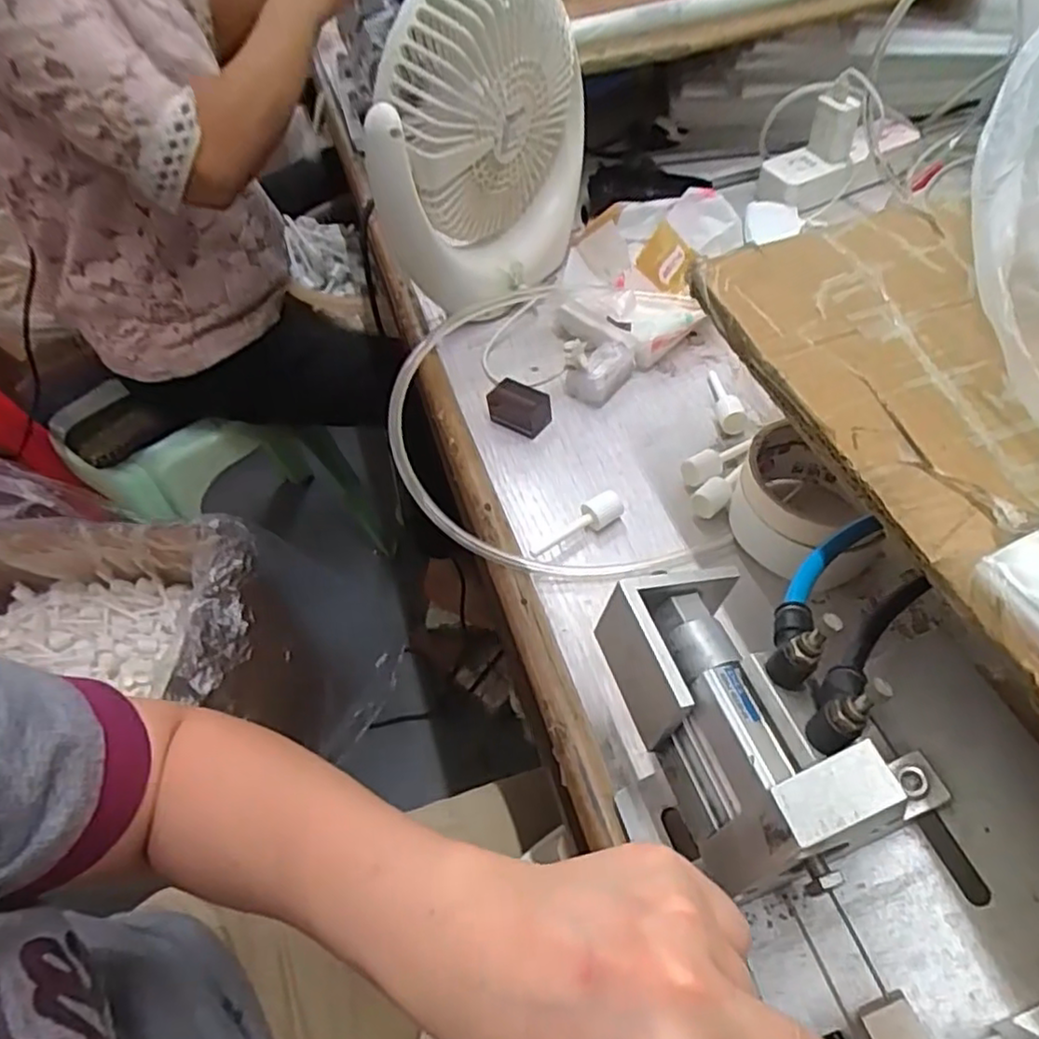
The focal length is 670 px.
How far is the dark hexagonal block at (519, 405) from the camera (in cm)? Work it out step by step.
Edge pixels: (487, 393), (551, 422)
Physical size ≈ 4.9 cm
Size in pixels = √((551 - 487)² + (422 - 393)²) = 70 px
Distance from the camera = focal length × physical size / size in pixels = 670 × 4.9 / 70 = 46.9 cm
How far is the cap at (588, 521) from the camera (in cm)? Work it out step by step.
Edge pixels: (531, 553), (621, 499)
Physical size ≈ 6.3 cm
Size in pixels = √((621 - 531)² + (553 - 499)²) = 105 px
Distance from the camera = focal length × physical size / size in pixels = 670 × 6.3 / 105 = 40.2 cm
